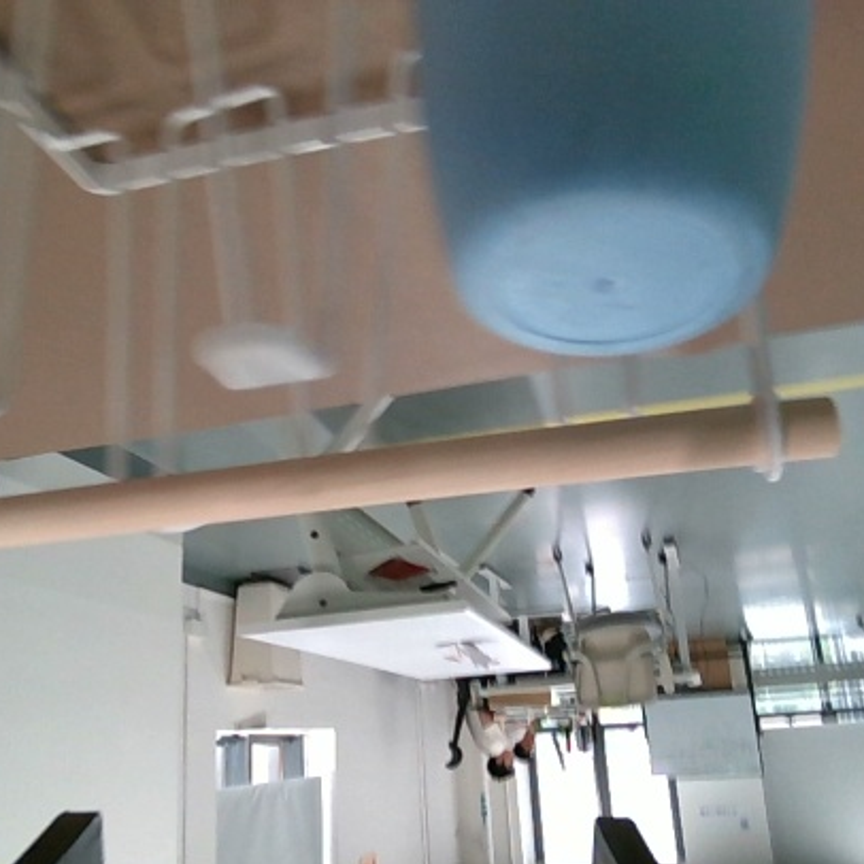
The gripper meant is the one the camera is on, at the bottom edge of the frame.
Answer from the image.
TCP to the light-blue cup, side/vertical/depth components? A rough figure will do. right 5cm, then up 13cm, then back 1cm
